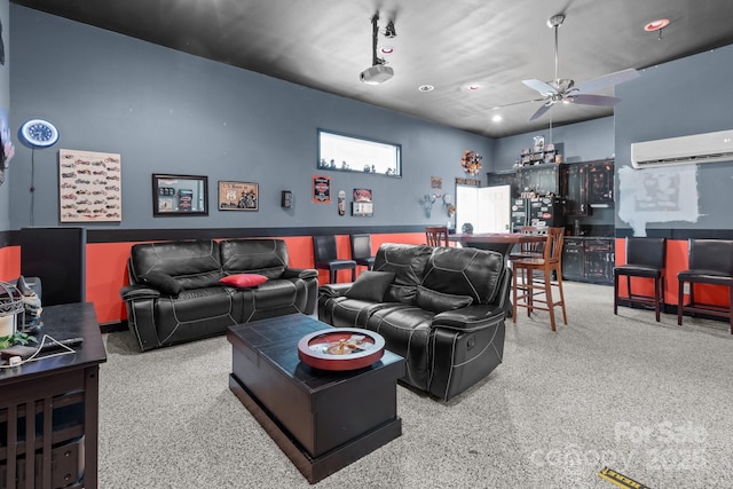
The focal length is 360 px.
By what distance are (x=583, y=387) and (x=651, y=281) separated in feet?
10.3

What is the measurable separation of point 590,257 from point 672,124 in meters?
2.89

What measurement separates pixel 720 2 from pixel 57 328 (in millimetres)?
5659

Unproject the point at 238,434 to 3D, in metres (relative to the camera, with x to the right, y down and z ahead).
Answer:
(-0.72, 1.07, 2.03)

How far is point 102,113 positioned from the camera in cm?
388

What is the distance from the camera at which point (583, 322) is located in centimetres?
422

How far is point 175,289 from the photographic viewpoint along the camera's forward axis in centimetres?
347

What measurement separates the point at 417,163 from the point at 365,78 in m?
3.24

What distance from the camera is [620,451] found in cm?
185

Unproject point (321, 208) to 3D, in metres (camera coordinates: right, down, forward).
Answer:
(-0.72, -0.56, 5.72)

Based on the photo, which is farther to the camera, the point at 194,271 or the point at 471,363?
the point at 194,271

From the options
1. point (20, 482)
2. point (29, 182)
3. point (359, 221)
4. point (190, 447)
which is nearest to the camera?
point (20, 482)

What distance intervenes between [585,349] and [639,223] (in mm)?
2591

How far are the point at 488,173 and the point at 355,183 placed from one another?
4008 mm

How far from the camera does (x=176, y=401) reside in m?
2.42

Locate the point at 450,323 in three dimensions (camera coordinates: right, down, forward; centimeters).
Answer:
(52, 49, 225)

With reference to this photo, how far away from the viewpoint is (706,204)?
14.3ft

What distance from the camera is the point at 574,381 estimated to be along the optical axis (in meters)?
2.66

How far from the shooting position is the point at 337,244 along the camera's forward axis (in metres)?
5.89

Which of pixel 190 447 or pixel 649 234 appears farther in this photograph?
pixel 649 234

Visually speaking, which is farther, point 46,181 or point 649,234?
point 649,234

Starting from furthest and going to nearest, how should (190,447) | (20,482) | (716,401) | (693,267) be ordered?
(693,267)
(716,401)
(190,447)
(20,482)

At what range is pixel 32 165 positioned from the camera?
356cm
